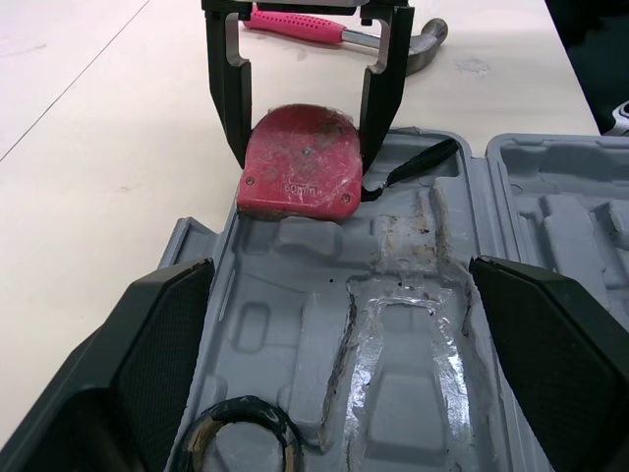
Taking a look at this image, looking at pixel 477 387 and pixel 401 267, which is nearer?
pixel 477 387

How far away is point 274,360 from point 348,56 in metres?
0.266

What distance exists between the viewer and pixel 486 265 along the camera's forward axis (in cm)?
9.4

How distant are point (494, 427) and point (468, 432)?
0.036 ft

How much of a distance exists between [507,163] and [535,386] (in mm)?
162

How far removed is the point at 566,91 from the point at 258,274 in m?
0.266

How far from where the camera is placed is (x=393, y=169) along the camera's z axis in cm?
21.5

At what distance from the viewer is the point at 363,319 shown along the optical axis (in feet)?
0.561

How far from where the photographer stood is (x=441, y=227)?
18.1 centimetres

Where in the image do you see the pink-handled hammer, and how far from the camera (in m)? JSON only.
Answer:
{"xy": [344, 32], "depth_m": 0.317}

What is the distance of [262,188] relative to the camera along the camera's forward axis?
0.591 feet

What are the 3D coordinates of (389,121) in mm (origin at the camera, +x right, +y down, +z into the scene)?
(38, -57, 183)

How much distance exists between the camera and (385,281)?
0.180m

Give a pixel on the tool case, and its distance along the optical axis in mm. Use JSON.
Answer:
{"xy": [296, 296], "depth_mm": 177}

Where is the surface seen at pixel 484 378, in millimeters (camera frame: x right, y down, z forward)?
(64, 51, 141)

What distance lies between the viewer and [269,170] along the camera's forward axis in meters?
0.182

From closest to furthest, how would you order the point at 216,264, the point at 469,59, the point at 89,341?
the point at 89,341, the point at 216,264, the point at 469,59

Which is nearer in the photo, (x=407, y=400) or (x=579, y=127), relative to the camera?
(x=407, y=400)

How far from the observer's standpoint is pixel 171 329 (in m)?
0.071
